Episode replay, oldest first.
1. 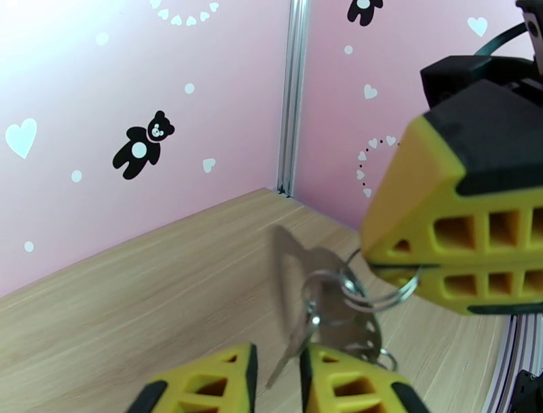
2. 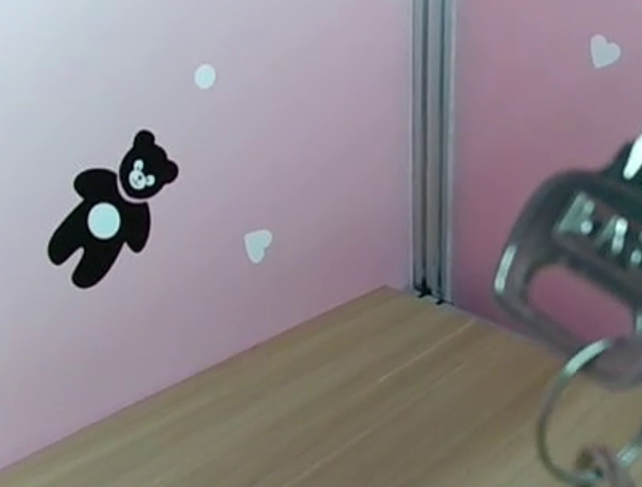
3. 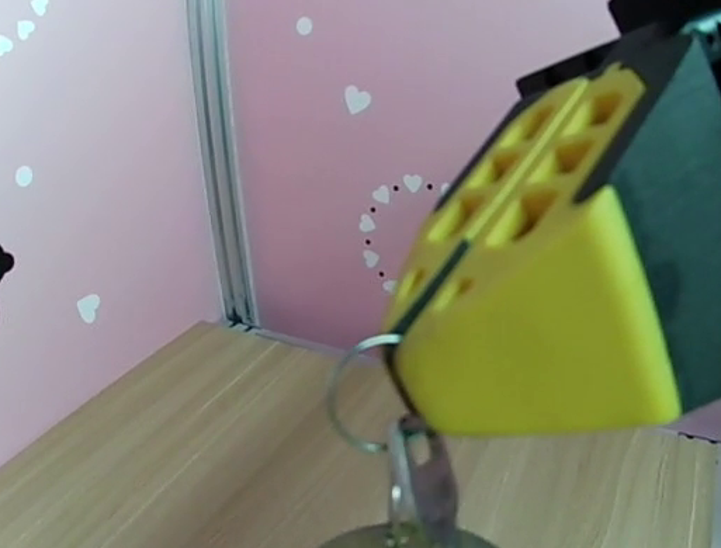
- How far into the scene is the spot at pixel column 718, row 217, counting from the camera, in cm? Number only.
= 7.4
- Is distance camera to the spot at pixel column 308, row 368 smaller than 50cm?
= no
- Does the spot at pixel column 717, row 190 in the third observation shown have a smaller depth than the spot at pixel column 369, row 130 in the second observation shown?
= yes
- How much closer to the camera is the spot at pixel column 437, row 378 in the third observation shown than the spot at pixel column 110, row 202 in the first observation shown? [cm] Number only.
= 40.7
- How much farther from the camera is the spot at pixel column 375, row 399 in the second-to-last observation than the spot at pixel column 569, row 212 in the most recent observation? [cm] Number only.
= 53.7
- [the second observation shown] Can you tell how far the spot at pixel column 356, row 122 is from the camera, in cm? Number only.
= 76.3
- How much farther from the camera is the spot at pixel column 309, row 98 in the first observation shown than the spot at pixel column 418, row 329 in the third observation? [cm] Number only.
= 61.9
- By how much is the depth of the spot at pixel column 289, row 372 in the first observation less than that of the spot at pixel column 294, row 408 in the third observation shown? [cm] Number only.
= 31.2
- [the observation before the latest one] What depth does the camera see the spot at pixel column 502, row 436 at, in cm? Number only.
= 53.7
